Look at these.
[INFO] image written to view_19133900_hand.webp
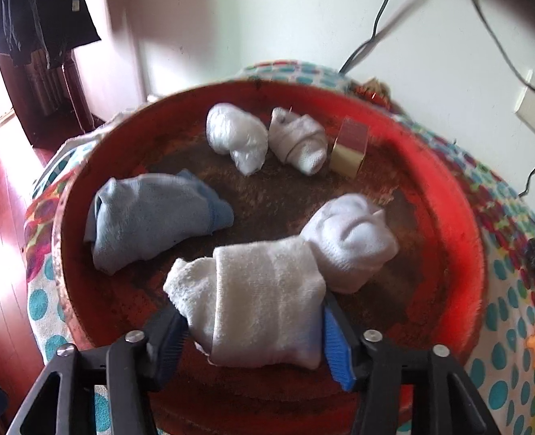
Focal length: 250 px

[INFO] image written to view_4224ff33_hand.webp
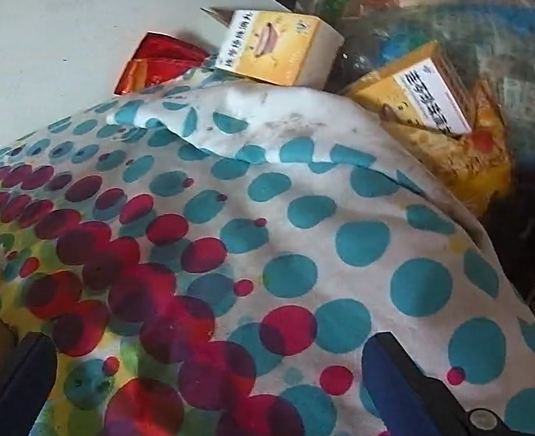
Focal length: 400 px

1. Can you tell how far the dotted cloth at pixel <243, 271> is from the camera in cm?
18.1 centimeters.
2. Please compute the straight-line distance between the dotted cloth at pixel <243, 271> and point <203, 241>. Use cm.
3.0 centimeters.
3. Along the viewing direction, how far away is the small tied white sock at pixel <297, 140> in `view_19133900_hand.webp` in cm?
19.8 centimeters.
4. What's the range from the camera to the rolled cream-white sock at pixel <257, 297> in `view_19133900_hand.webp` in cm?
9.4 centimeters.
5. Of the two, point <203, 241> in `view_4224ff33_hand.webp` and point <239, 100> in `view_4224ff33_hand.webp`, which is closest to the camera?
Point <203, 241> in `view_4224ff33_hand.webp`.
